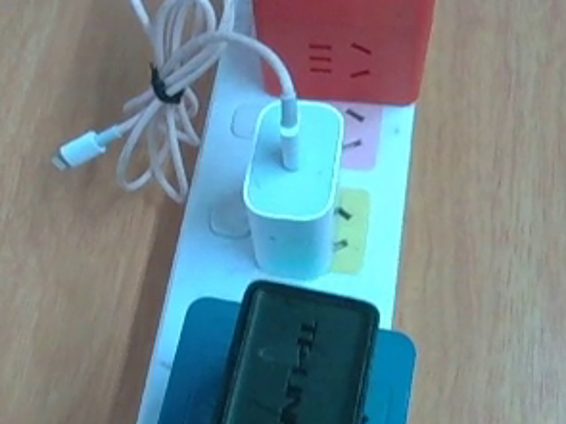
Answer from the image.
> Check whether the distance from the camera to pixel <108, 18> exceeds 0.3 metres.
Yep
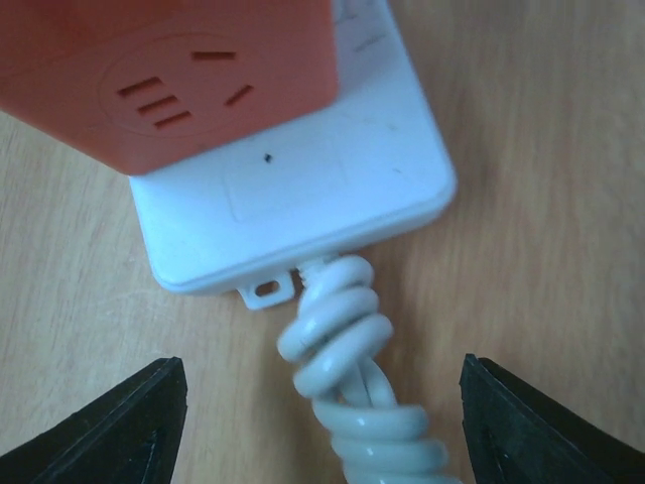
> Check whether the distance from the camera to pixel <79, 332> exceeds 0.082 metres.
Yep
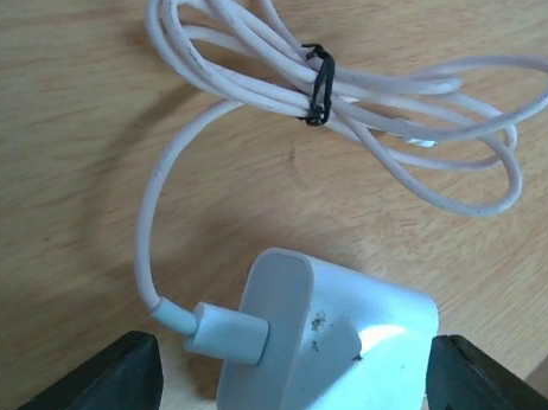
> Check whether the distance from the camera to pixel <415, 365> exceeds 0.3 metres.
Nope
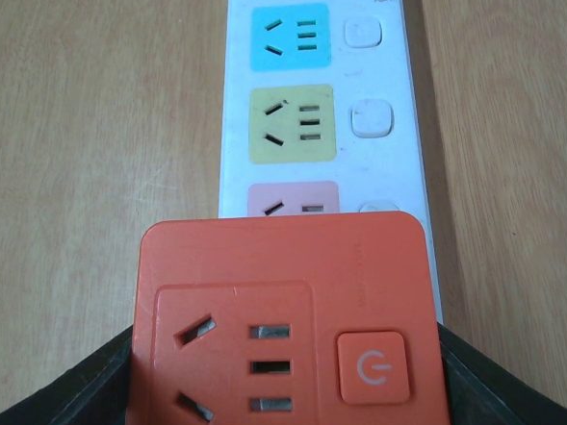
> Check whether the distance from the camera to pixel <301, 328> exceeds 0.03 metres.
Yep
